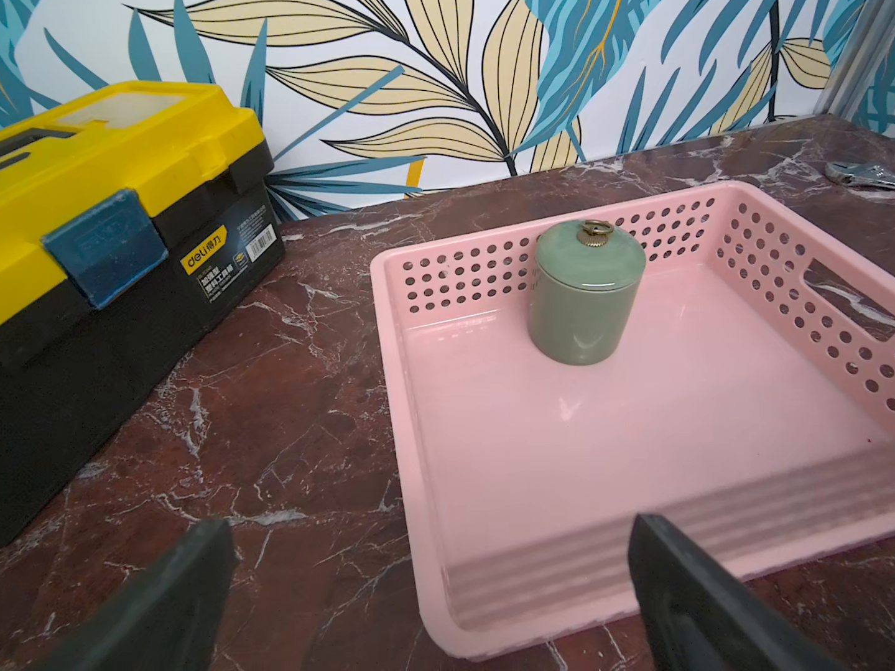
Prompt: How far does the yellow-and-black toolbox at x=38, y=262 sit to either side of the jaws (cm)? Use signs: + is right.
Response: -24.3

Prompt: remaining end effector advance to the yellow-and-black toolbox at x=38, y=262 (cm)?
Response: 17.9

Prompt: What direction, left or right, puts the gripper in line with the yellow-green canister at x=589, y=260?
Response: right

Prompt: Approach-axis distance from fingertips to the yellow-green canister at x=589, y=260, please. (Unit: cm)
Response: 21.8

